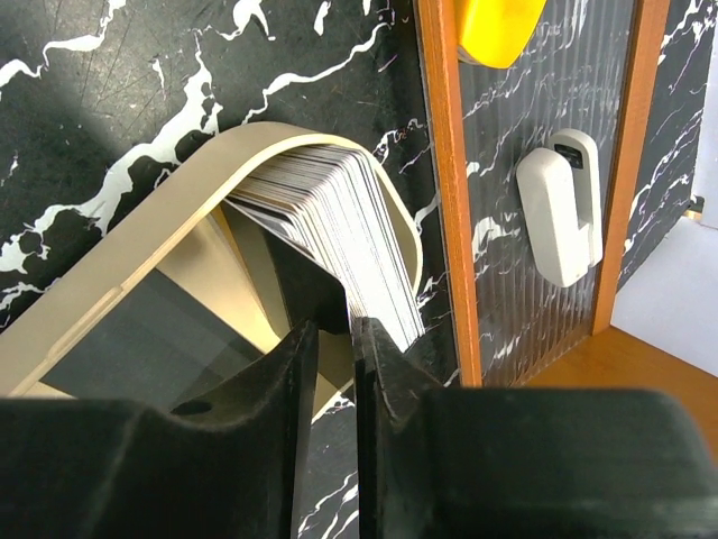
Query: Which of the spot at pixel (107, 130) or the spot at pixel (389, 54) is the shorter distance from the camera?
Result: The spot at pixel (107, 130) sits closer.
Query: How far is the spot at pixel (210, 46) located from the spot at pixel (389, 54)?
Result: It's about 77 mm.
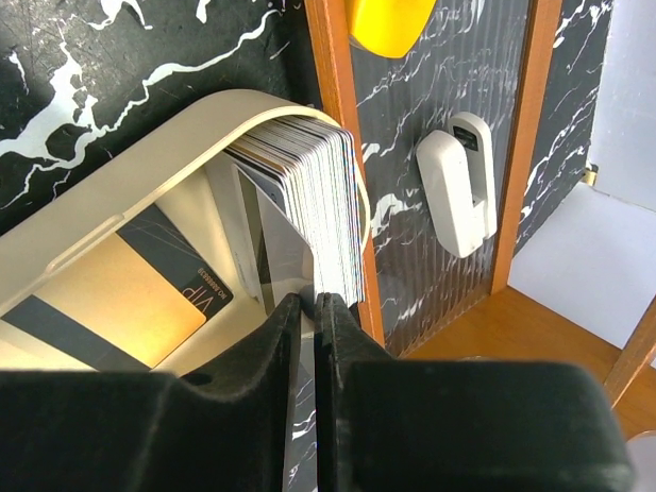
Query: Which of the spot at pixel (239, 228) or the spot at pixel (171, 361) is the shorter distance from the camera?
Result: The spot at pixel (239, 228) sits closer.
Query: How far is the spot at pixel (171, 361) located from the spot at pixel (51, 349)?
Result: It's about 53 mm.
